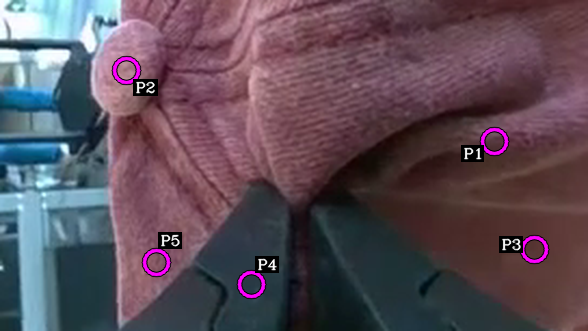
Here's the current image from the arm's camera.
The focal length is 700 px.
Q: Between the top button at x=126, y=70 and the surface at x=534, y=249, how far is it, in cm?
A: 7.4
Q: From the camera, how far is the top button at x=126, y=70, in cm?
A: 11.8
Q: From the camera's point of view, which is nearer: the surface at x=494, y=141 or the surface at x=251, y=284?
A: surface at x=251, y=284
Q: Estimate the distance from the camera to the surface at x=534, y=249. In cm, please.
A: 12.0
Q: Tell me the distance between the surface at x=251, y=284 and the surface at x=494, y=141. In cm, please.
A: 4.7
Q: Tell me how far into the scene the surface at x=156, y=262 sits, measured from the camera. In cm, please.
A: 11.9
